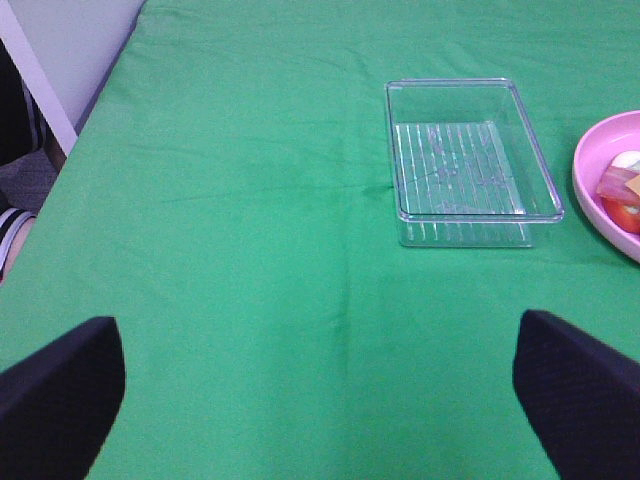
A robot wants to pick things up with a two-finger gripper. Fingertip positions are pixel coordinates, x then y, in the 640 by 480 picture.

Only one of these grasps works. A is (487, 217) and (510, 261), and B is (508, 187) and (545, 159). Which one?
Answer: A

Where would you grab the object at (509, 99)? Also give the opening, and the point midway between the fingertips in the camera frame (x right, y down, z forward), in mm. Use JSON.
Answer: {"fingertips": [[496, 168], [559, 178]], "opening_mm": 56, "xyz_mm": [199, -43, 472]}

